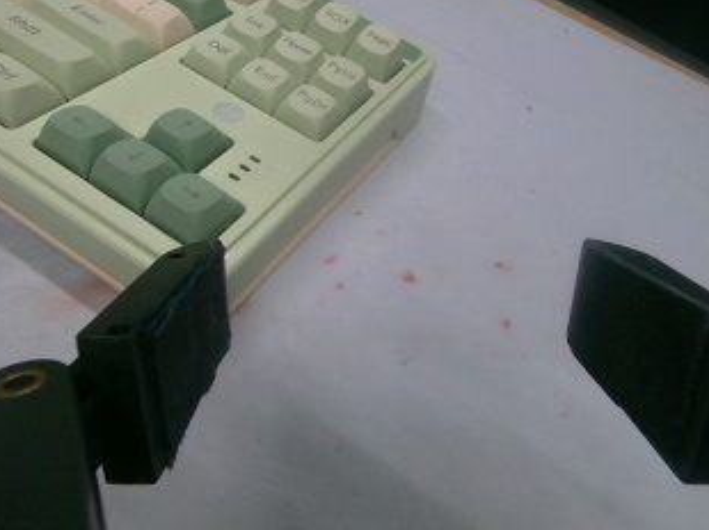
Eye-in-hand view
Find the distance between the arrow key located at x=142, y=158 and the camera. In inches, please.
5.2 in
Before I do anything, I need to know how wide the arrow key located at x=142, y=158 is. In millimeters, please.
17 mm
